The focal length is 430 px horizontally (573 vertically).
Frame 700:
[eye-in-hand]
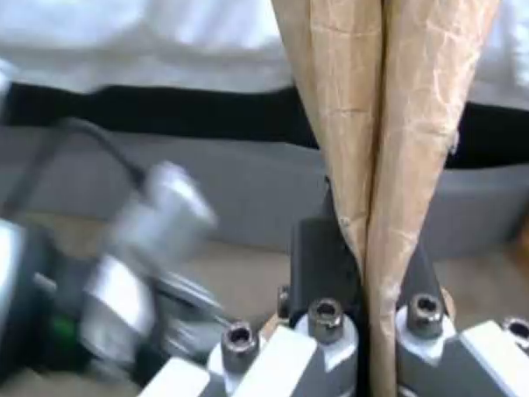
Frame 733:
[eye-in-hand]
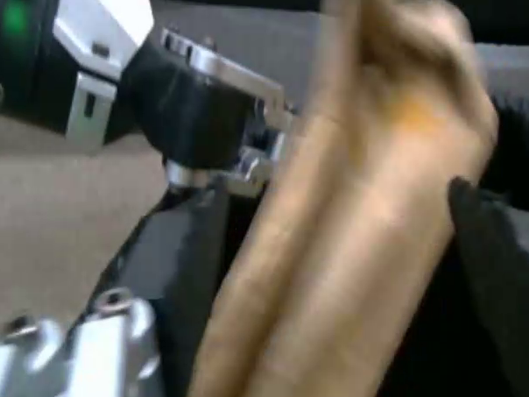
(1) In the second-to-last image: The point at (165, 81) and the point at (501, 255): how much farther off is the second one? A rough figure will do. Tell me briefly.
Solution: Approximately 18 in.
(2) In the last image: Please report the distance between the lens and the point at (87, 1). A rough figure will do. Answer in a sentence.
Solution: The depth is 6 in.
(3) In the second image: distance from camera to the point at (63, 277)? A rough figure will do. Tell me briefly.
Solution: 23 in from the camera.
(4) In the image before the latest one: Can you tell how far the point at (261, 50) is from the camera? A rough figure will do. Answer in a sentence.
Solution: Its depth is about 24 in.
